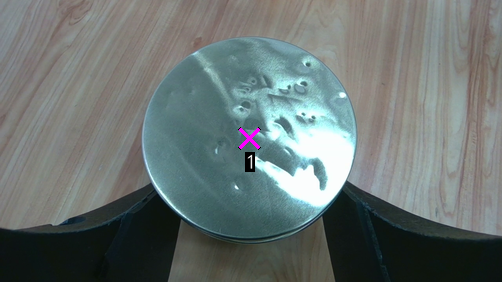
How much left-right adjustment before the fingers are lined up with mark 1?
Left by 0.1cm.

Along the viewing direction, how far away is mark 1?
About 9.2cm.

